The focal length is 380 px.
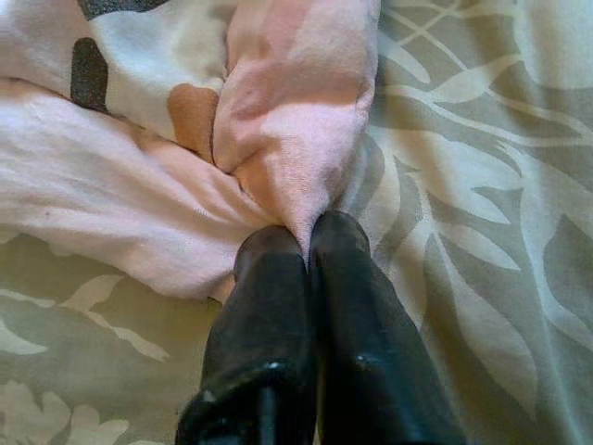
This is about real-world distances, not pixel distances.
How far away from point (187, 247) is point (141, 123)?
40 millimetres

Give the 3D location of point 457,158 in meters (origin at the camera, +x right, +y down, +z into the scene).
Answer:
(0.049, -0.018, 0.110)

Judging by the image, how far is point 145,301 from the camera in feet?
0.37

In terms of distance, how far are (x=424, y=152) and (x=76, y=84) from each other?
4.18 inches

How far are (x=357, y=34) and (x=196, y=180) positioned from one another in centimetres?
6.0

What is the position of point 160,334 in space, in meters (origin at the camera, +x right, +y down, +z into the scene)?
(-0.041, 0.035, 0.114)

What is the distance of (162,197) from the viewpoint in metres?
0.11

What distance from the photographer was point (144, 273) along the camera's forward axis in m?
0.11

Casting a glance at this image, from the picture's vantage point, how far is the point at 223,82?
10.8 cm

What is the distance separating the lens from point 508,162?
0.11 m

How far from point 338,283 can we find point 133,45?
90mm

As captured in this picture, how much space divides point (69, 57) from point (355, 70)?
0.08m

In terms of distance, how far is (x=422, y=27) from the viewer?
0.12 m

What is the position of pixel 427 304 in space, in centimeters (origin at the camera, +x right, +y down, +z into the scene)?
(3.7, 2.3, 10.2)

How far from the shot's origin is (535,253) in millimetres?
102

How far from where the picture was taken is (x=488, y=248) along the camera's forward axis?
0.10 meters

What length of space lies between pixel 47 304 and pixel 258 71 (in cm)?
9.6

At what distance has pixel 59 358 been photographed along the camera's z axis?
12.0 cm
